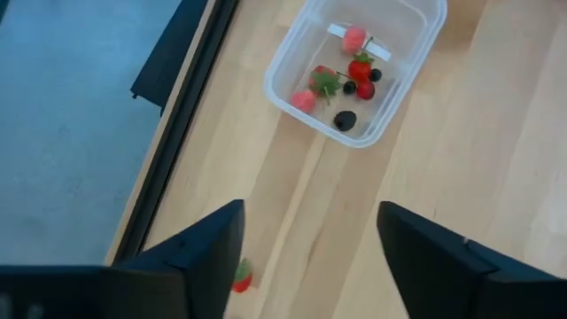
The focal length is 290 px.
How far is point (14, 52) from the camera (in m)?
1.20
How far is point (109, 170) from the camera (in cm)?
117.6
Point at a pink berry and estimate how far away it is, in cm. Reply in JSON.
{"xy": [304, 97], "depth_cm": 34.7}
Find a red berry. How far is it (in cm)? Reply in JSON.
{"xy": [365, 91], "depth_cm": 34.6}
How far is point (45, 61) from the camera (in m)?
1.20
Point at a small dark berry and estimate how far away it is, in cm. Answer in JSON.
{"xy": [345, 119], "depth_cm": 34.3}
